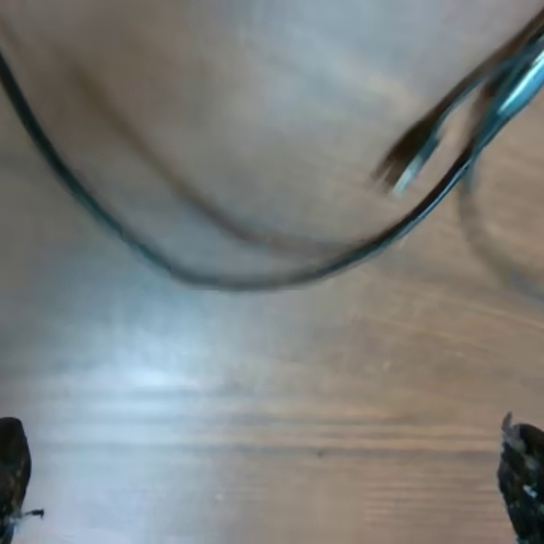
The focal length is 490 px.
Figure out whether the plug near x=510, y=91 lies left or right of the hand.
Right
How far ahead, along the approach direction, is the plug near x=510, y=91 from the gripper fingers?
~0.150 m
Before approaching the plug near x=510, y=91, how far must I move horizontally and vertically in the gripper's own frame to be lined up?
Right 0.103 m, up 0.050 m
